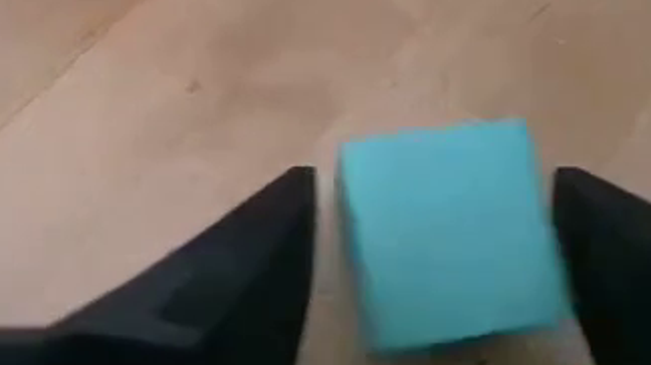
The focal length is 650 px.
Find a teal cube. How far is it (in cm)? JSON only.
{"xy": [449, 233], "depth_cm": 9.0}
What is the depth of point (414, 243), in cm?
9.0
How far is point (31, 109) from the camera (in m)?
0.124
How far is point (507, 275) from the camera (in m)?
0.089
